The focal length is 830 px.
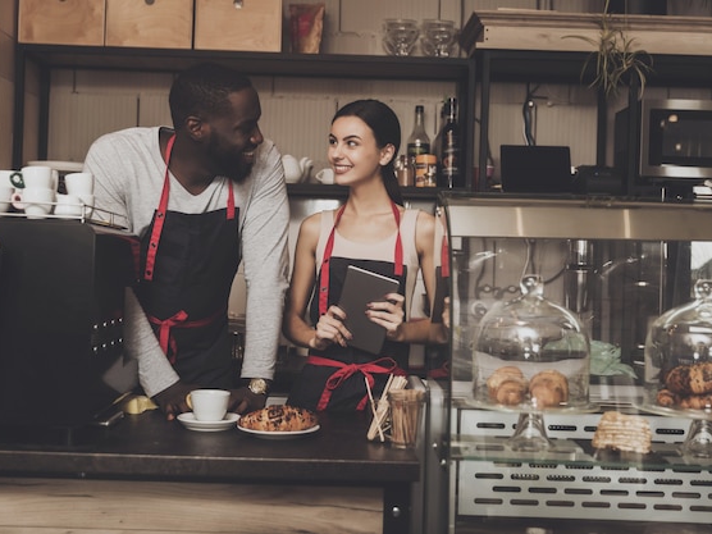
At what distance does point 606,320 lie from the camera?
4.43 ft

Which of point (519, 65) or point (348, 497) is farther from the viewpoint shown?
point (519, 65)

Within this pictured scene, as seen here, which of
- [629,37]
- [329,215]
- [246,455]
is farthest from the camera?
[629,37]

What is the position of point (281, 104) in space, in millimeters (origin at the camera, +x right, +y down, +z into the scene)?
(-327, -709, 3631)

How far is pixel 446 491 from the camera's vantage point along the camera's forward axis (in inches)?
50.2

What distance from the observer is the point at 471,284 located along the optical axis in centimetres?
129

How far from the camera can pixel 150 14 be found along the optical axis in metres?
3.25

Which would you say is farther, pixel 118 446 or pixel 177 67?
pixel 177 67

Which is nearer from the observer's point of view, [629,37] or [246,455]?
[246,455]

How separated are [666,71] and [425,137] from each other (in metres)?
1.01

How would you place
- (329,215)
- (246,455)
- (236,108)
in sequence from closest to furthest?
1. (246,455)
2. (236,108)
3. (329,215)

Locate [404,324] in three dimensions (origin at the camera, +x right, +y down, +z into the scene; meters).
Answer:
(0.13, 0.16, 2.26)

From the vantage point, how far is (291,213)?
3.60 m

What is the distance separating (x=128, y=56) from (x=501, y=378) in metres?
2.56

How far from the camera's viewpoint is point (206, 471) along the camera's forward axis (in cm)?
129

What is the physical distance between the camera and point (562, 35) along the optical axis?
3.20m

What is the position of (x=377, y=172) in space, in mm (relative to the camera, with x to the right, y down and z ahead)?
(65, -292, 2569)

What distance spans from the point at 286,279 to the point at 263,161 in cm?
30

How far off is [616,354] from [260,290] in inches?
35.9

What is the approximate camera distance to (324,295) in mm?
2427

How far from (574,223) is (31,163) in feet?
8.15

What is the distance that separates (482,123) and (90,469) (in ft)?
7.34

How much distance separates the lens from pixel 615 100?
366 cm
